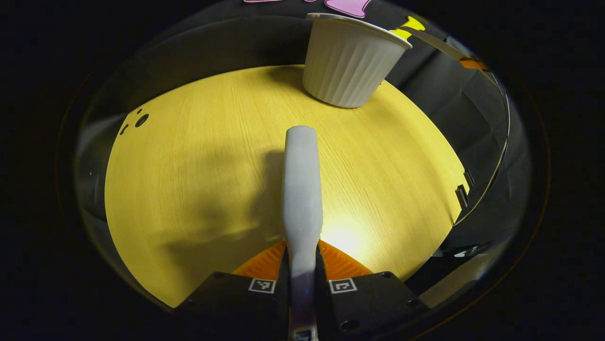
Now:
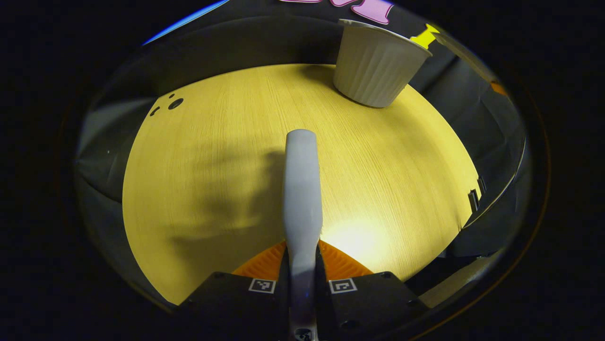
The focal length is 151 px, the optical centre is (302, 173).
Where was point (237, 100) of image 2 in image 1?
[200, 112]
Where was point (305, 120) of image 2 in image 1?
[268, 129]
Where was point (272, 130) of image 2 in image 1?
[235, 144]
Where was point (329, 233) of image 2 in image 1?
hidden
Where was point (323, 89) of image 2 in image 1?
[290, 91]
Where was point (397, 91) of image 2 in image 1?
[372, 88]
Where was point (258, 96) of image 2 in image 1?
[221, 106]
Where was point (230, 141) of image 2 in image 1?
[193, 159]
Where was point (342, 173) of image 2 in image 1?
hidden
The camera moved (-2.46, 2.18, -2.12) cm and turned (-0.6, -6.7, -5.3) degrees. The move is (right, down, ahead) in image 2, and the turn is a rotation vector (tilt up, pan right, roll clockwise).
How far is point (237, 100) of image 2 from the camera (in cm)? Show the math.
Same point in image 1: (200, 112)
Lens distortion: too large to triangulate
Depth ≈ 28.8 cm
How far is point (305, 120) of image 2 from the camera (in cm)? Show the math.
Same point in image 1: (268, 129)
Lens distortion: too large to triangulate
Depth ≈ 27.5 cm
